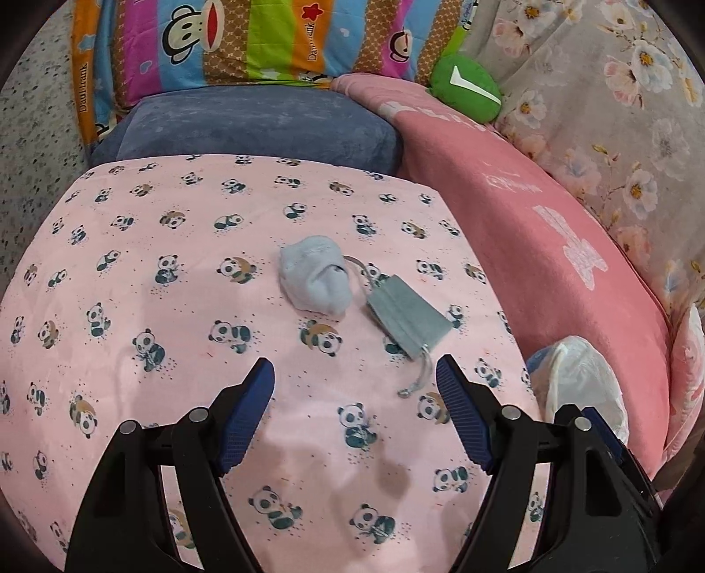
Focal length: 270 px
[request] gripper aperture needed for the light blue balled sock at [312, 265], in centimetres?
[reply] About 5.6 centimetres.
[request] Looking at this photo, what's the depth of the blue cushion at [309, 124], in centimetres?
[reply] Maybe 55.2 centimetres.
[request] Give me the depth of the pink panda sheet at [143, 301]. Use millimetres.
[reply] Looks like 190 millimetres.
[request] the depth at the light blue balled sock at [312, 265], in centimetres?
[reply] The camera is 20.6 centimetres from the light blue balled sock at [312, 265].
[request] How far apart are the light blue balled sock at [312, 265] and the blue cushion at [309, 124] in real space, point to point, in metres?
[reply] approx 0.508 metres
